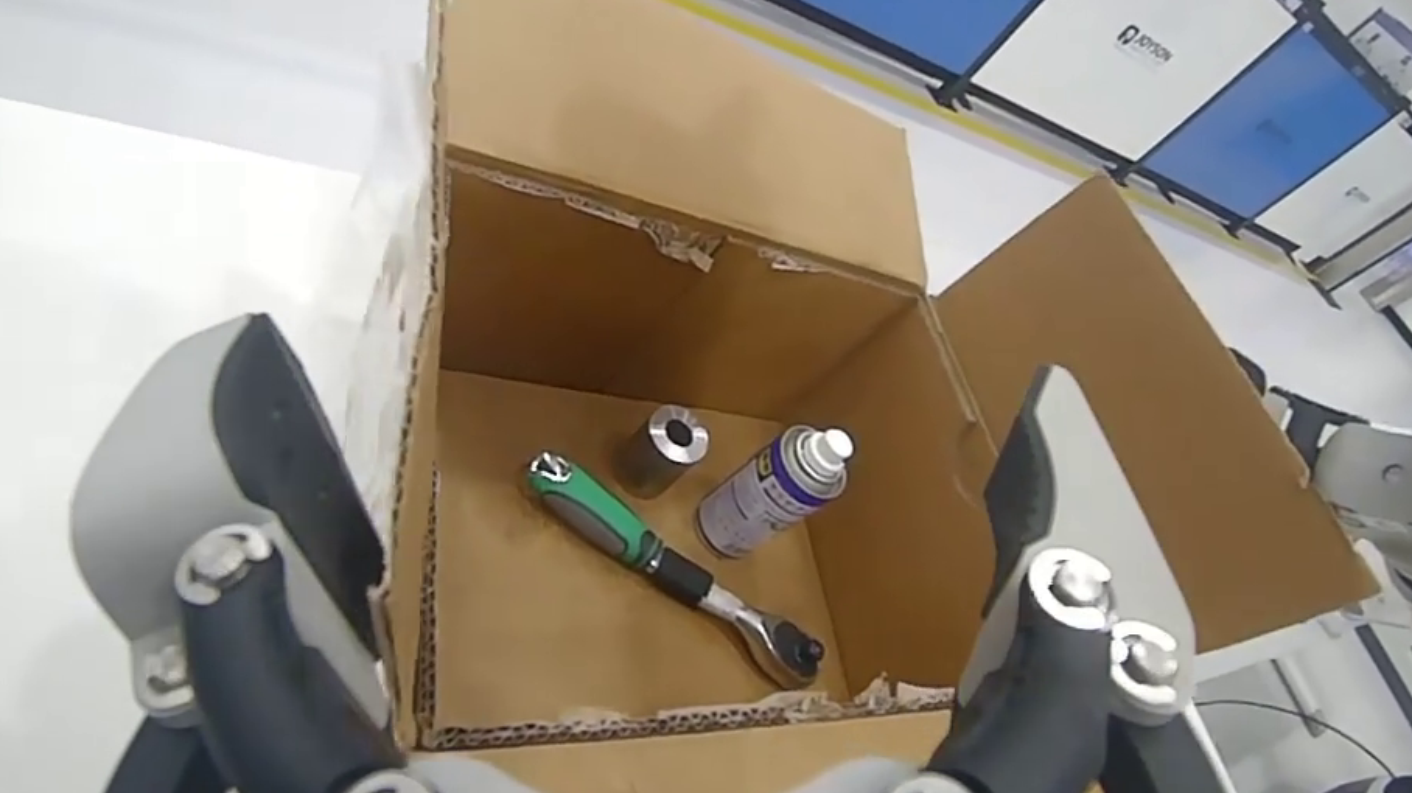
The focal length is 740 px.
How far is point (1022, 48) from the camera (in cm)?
307.4
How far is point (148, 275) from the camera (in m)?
0.39
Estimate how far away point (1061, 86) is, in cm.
329.3
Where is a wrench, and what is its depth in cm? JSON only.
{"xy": [655, 562], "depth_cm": 42.1}
